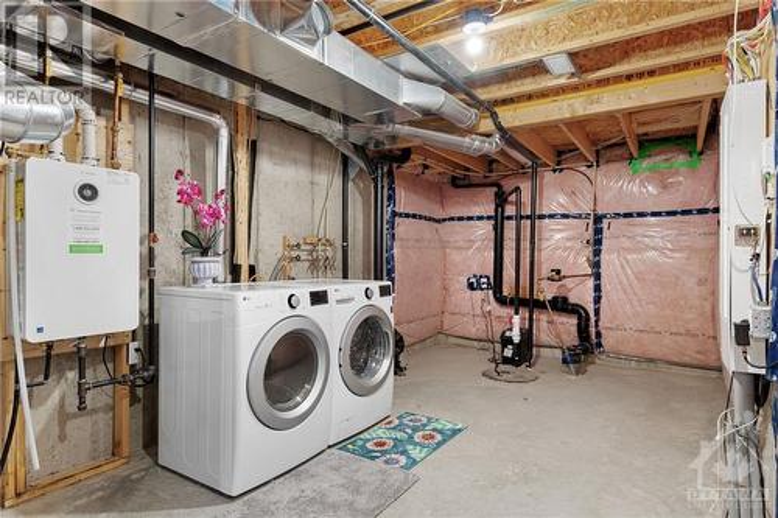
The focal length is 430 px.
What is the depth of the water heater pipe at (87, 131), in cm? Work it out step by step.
Endpoints: (82, 98), (91, 165)
Actual size ~ 32.9 cm
Size in pixels = sqrt((91 - 82)**2 + (165 - 98)**2) = 68 px
Distance from the camera = focal length * actual size / size in pixels = 430 * 32.9 / 68 = 208.0 cm
